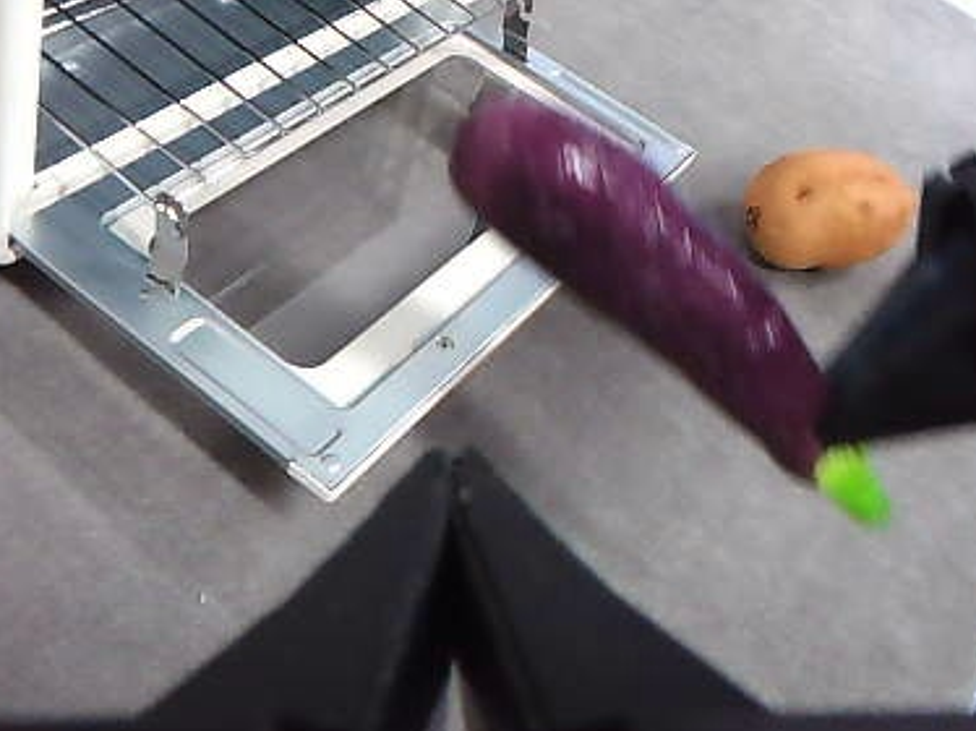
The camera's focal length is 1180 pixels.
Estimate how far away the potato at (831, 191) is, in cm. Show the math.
Real span ≈ 6.0 cm
Opposite edges: (831, 150), (831, 267)
Span in the image = 267 - 150 = 117 px
Distance from the camera = focal length * real span / span in the image = 1180 * 6.0 / 117 = 60.5 cm
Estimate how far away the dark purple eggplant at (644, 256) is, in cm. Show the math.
Real span ≈ 12.6 cm
Opposite edges: (473, 115), (821, 403)
Span in the image = sqrt((821 - 473)^2 + (403 - 115)^2) = 452 px
Distance from the camera = focal length * real span / span in the image = 1180 * 12.6 / 452 = 32.9 cm
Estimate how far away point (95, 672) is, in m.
0.386
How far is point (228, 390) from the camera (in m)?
0.417
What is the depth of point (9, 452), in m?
0.430
